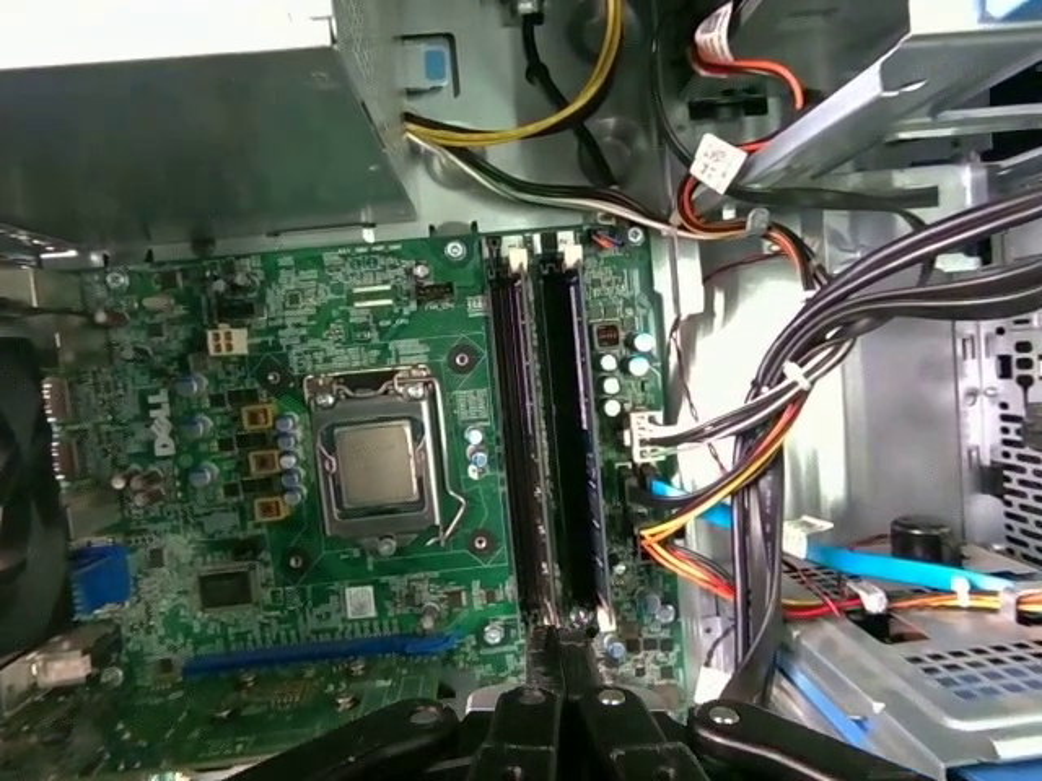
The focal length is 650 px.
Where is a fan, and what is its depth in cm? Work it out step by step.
Pixel: (35, 532)
Edges: (34, 349), (34, 645)
Apparent size = 645 - 349 = 296 px
Real size ≈ 9.0 cm
Distance from the camera = focal length * real size / apparent size = 650 * 9.0 / 296 = 19.8 cm
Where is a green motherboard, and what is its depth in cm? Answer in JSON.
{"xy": [280, 454], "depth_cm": 25.3}
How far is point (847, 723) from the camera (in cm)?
17.9
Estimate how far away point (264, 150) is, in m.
0.17
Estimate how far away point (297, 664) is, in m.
0.25
